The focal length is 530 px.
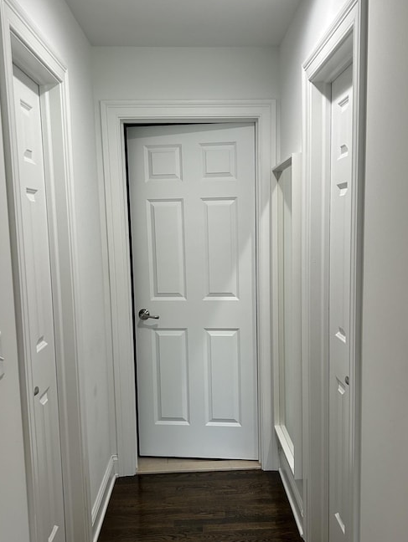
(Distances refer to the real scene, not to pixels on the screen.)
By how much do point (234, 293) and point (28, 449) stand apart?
1.76 meters

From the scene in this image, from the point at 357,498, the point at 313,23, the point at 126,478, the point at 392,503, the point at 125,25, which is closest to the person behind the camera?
the point at 392,503

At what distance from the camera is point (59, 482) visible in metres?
2.20

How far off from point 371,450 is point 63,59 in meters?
1.84

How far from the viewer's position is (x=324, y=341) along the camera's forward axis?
2.20 metres

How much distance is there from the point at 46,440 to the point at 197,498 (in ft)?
3.69

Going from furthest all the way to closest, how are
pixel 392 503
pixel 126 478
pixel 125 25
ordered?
pixel 126 478
pixel 125 25
pixel 392 503

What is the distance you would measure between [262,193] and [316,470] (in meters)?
1.46

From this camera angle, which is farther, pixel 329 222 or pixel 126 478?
pixel 126 478

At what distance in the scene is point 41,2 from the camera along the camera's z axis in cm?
190

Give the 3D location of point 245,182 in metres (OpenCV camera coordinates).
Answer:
(0.24, -0.51, 3.07)

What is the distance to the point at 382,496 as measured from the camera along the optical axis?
1.34 m

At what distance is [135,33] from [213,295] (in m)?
1.45

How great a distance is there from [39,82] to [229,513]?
2.16 m

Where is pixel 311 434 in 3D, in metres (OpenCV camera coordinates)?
(0.46, 0.71, 2.26)

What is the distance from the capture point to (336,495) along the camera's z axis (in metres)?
2.15

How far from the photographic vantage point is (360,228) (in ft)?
4.83

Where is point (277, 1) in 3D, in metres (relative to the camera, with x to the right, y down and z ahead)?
(0.31, -1.15, 2.30)

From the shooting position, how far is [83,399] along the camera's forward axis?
2313 millimetres

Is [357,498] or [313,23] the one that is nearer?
[357,498]

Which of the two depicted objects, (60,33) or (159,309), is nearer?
(60,33)

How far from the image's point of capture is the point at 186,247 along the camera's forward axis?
3.12 metres

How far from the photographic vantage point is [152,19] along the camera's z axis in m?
2.49
